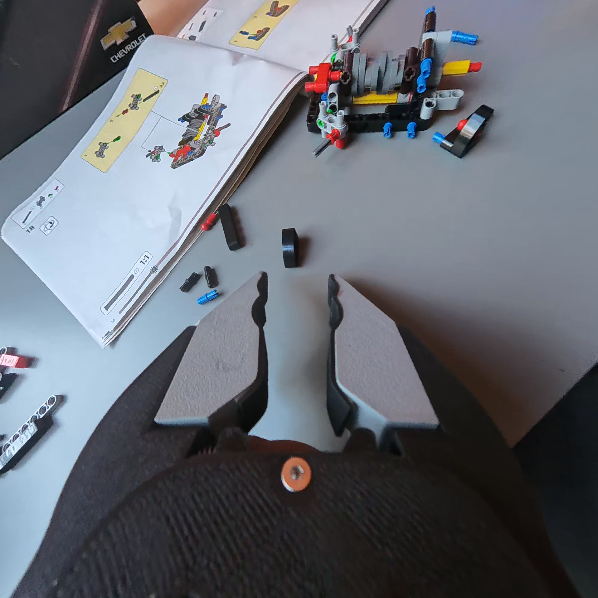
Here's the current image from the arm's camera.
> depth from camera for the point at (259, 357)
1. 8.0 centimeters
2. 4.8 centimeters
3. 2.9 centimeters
1.
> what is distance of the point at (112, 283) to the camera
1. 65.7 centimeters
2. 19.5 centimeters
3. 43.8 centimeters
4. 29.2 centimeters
2.
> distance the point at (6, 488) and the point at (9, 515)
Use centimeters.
1.6 centimeters
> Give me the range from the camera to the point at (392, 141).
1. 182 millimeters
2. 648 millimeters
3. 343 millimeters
1.
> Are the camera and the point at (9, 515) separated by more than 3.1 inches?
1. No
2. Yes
2.
